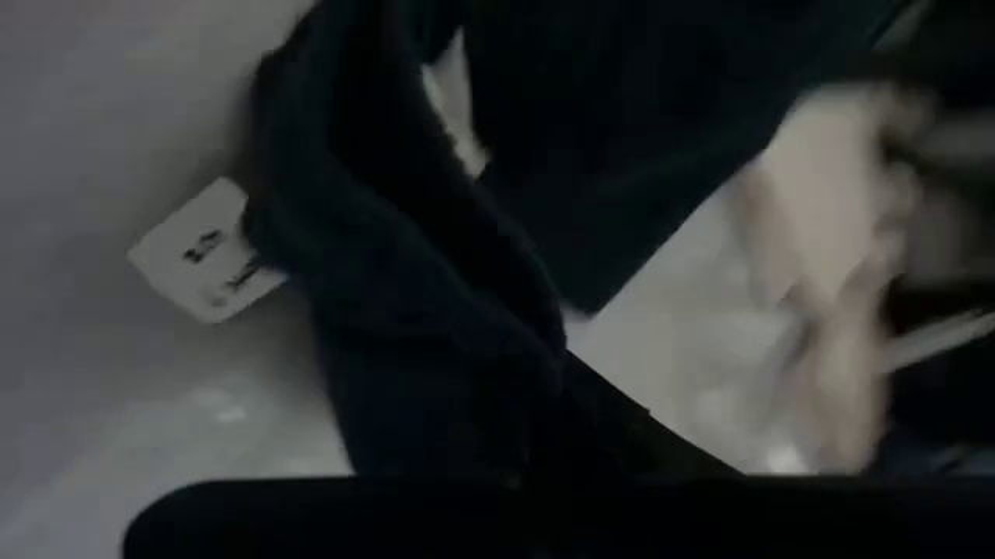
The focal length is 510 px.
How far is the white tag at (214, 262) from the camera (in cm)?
16.3
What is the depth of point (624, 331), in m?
0.301
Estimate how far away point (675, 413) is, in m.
0.337
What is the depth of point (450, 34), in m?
0.209
